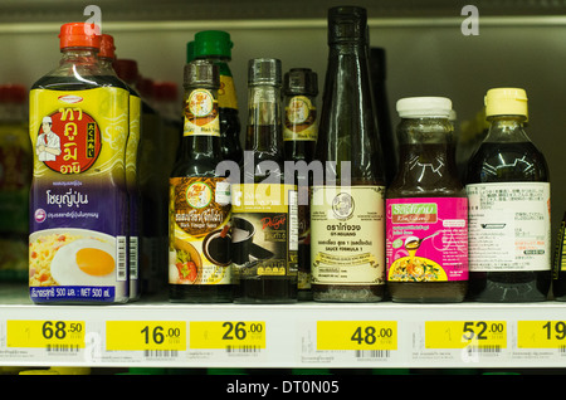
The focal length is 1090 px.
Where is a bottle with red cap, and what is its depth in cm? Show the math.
Position in the image: (79, 176)
Edge pixels: (77, 302), (79, 23)
Size in pixels = sqrt((79 - 77)**2 + (302 - 23)**2) = 279 px
True size ~ 22.3 cm
Distance = focal length * true size / size in pixels = 1090 * 22.3 / 279 = 87.1 cm
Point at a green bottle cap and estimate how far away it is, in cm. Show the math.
Position in the image: (213, 43)
Edge pixels: (195, 42), (233, 45)
Size in pixels = sqrt((233 - 195)**2 + (45 - 42)**2) = 38 px
True size ~ 3.3 cm
Distance = focal length * true size / size in pixels = 1090 * 3.3 / 38 = 94.7 cm
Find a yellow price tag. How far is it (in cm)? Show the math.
Position in the image: (145, 335)
Edge pixels: (106, 335), (185, 335)
Size in pixels = 185 - 106 = 79 px
True size ~ 6.0 cm
Distance = focal length * true size / size in pixels = 1090 * 6.0 / 79 = 82.8 cm
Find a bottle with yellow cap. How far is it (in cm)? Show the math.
Position in the image: (507, 206)
Edge pixels: (507, 88), (510, 300)
Size in pixels = sqrt((510 - 507)**2 + (300 - 88)**2) = 212 px
True size ~ 16.7 cm
Distance = focal length * true size / size in pixels = 1090 * 16.7 / 212 = 85.9 cm
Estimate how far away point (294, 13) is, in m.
1.108
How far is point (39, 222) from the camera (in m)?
0.872
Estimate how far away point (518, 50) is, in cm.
110.9
